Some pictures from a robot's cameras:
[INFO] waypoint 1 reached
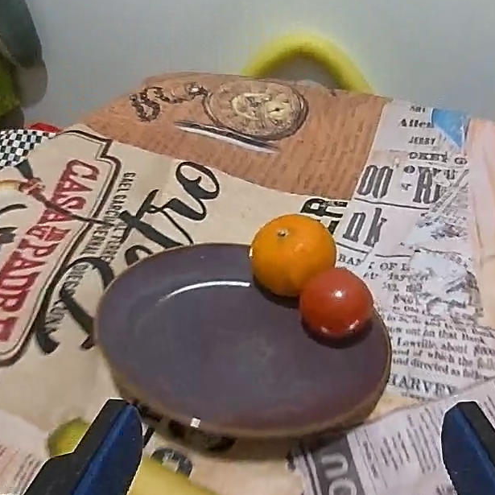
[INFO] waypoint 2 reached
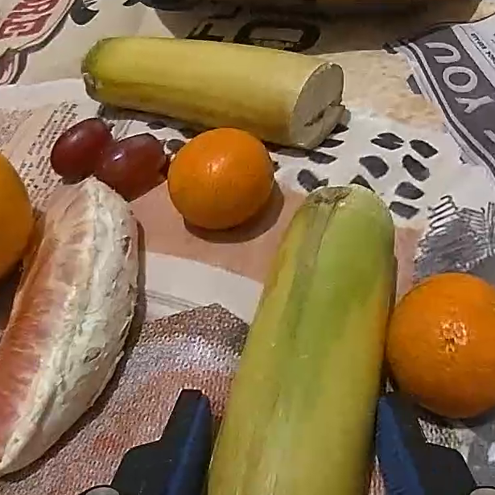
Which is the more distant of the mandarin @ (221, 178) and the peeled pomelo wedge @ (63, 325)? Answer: The mandarin
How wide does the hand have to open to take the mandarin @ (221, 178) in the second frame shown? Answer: 34 mm
